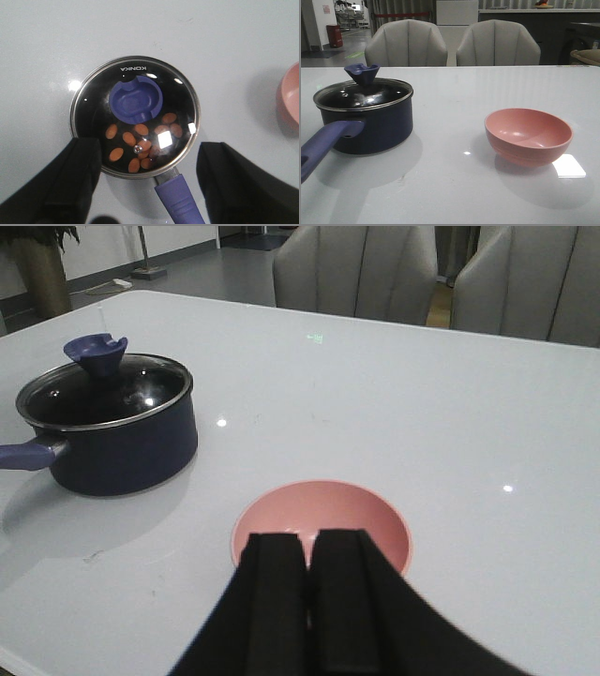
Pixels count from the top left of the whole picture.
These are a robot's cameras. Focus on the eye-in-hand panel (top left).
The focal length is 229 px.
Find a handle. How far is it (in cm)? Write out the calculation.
Position in the image: (180, 200)
Edge pixels: (165, 207), (191, 194)
Apparent size = √((191 - 165)² + (207 - 194)²) = 29 px
Physical size ≈ 3.5 cm
Distance from the camera = focal length × physical size / apparent size = 229 × 3.5 / 29 = 27.6 cm
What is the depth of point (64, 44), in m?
0.44
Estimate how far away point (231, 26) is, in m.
0.47
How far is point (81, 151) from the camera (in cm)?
9.8
